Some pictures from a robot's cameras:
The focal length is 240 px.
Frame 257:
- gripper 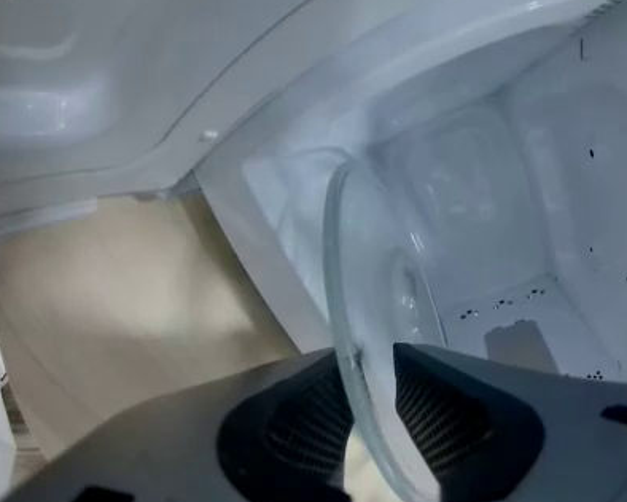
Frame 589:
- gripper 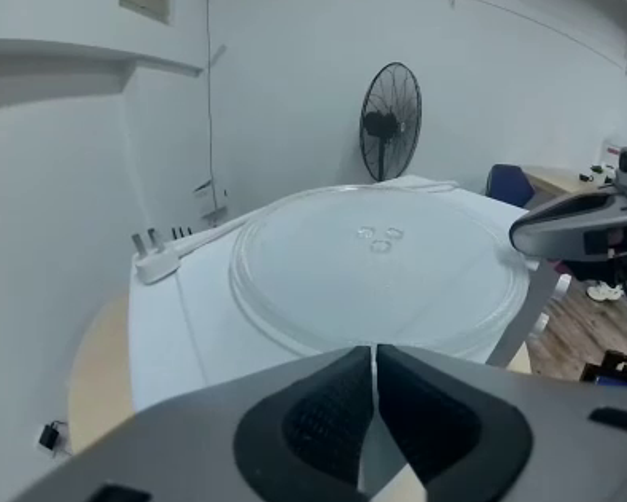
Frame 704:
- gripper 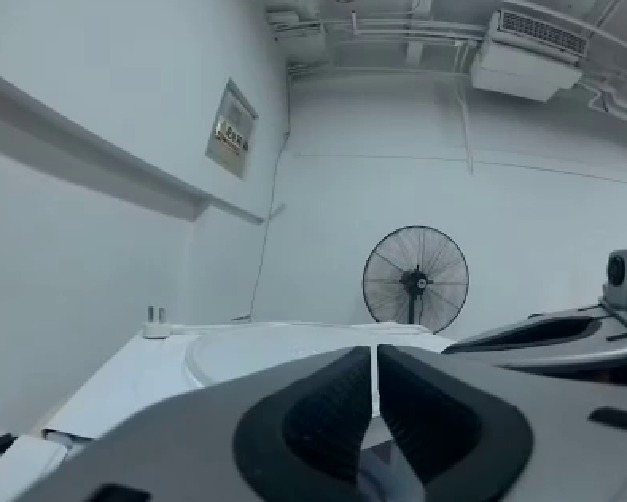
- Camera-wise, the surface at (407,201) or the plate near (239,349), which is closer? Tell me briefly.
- Should be the plate near (239,349).
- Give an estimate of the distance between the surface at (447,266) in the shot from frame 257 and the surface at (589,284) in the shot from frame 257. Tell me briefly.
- That's roughly 18 cm.
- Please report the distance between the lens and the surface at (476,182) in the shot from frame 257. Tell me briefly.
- The camera is 25 cm from the surface at (476,182) in the shot from frame 257.
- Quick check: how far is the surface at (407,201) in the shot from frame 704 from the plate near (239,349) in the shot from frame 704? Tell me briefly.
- Straight line: 188 cm.
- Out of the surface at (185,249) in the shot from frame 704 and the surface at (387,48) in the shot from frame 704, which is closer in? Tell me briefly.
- That's the surface at (185,249) in the shot from frame 704.
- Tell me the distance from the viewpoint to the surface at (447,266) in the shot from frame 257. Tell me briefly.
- That's 30 cm.
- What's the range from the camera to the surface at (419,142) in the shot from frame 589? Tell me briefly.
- Maybe 163 cm.
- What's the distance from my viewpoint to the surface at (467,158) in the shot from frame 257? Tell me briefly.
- Roughly 24 cm from the viewpoint.
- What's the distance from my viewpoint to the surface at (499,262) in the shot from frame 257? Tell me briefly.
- The depth is 27 cm.
